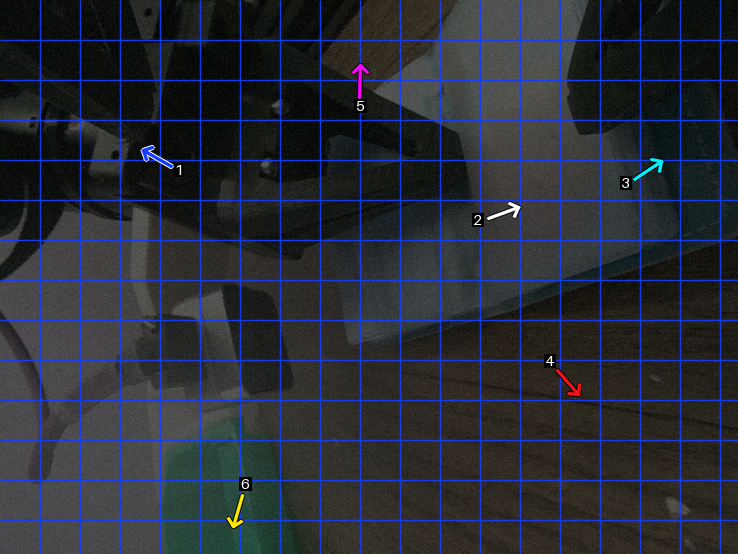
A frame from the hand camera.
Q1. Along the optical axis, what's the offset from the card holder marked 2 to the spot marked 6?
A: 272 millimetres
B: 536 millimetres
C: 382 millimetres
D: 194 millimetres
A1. D: 194 millimetres

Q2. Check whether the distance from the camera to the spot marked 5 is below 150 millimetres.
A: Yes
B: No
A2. B: No

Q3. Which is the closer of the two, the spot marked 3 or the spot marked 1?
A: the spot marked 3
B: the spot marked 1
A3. A: the spot marked 3

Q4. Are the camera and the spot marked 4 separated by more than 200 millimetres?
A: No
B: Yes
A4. A: No

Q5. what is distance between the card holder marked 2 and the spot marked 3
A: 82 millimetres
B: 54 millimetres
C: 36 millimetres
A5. C: 36 millimetres

